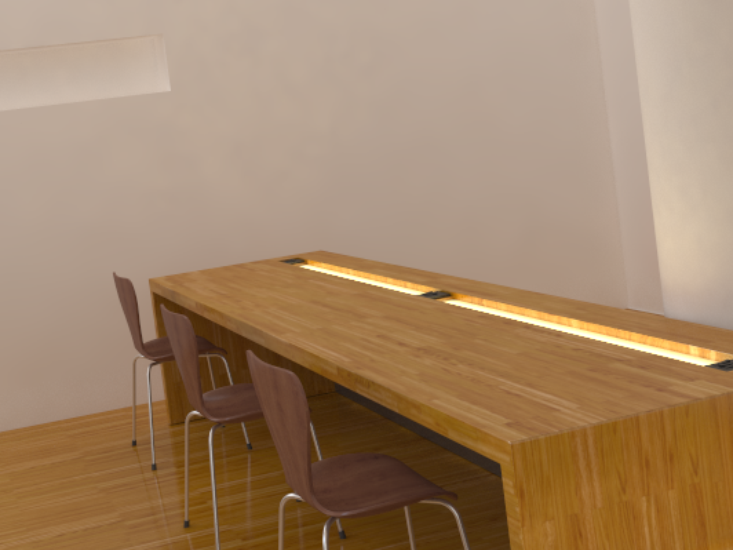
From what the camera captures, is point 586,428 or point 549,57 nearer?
point 586,428

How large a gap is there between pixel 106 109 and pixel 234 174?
66 centimetres

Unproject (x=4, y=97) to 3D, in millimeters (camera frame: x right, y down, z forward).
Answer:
(-1630, -799, 5402)

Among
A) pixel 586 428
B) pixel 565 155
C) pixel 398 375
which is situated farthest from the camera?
pixel 565 155

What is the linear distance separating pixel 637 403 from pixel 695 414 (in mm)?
98

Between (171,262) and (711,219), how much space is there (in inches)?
126

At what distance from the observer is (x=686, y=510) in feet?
7.17

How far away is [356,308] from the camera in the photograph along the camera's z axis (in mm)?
3612

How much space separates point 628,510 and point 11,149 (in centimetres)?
378

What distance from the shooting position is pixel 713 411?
2191mm

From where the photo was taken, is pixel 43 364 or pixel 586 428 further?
pixel 43 364

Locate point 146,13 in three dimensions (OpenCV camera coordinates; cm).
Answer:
(-99, -117, 538)

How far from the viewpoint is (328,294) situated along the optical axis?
13.0ft

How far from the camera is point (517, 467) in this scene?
2.06 meters

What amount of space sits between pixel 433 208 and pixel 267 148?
887 millimetres

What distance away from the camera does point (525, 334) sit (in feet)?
9.59

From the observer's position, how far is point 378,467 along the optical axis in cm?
281

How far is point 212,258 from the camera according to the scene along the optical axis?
5.58 m

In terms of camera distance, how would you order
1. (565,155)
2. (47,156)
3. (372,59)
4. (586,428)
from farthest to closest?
(565,155), (372,59), (47,156), (586,428)

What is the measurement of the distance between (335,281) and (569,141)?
2378 mm

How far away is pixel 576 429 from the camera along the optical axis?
2096mm

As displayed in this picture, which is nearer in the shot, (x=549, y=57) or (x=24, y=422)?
(x=24, y=422)

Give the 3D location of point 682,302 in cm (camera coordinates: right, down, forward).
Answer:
(73, 6, 289)
